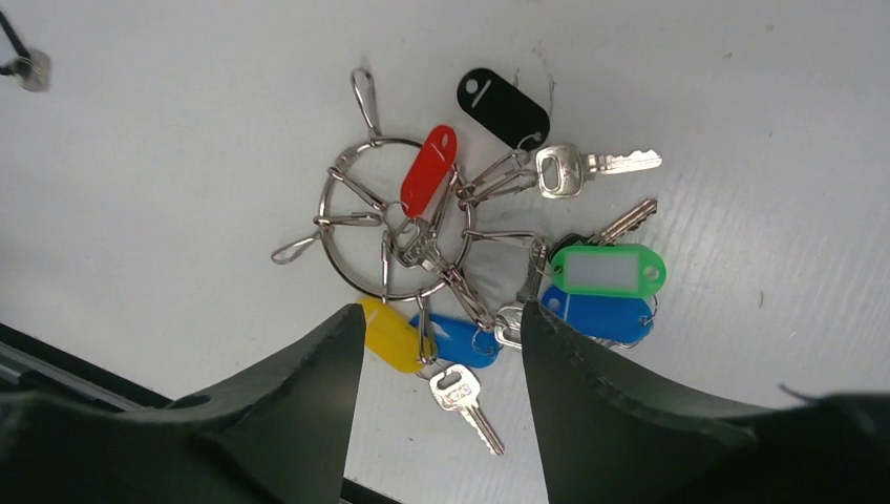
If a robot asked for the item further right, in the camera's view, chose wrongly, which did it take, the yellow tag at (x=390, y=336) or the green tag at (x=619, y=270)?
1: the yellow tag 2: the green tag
1
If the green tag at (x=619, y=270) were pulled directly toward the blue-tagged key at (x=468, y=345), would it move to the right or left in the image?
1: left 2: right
1
